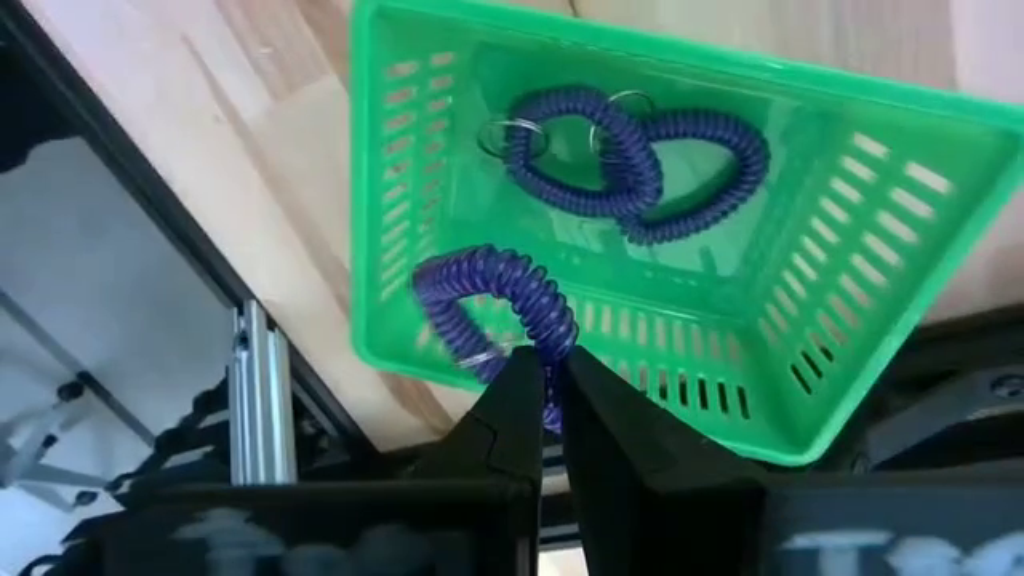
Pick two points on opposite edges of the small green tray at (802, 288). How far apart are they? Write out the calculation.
Actual size ≈ 15.0 cm
Edge pixels: (351, 177), (936, 292)
Size in the image = √((936 - 351)² + (292 - 177)²) = 596 px
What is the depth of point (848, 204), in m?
0.156
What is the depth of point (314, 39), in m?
0.176
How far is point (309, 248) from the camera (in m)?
0.223
